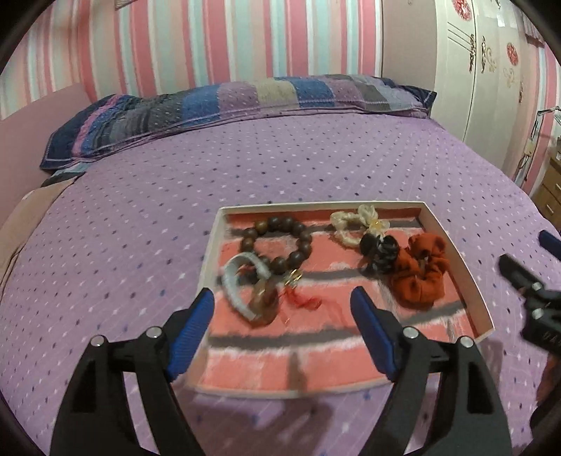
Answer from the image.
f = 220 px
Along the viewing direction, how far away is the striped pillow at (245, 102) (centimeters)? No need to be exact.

77 cm

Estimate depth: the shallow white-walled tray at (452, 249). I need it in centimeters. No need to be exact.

24 cm

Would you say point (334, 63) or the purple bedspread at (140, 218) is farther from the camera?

Point (334, 63)

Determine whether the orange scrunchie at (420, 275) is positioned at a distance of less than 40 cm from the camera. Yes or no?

Yes

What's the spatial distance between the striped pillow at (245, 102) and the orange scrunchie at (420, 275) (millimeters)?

861 mm

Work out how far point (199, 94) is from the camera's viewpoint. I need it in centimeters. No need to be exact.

78 cm

